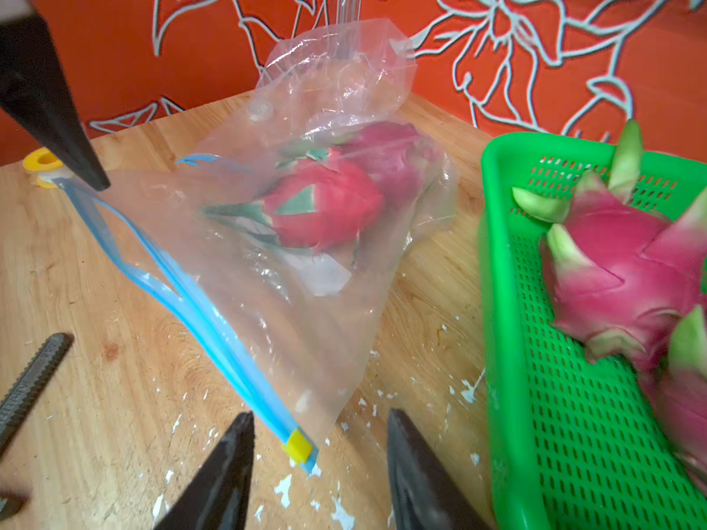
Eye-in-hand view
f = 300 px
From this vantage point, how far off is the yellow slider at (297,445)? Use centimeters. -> Approximately 16.1cm.
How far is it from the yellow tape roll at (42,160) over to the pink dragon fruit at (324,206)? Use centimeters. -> Approximately 39.0cm.
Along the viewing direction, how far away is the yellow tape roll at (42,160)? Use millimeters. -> Approximately 341mm.
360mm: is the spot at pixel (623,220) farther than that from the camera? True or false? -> False.
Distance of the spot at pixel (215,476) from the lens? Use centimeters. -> Approximately 6.6cm.
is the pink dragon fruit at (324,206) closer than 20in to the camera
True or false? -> True.
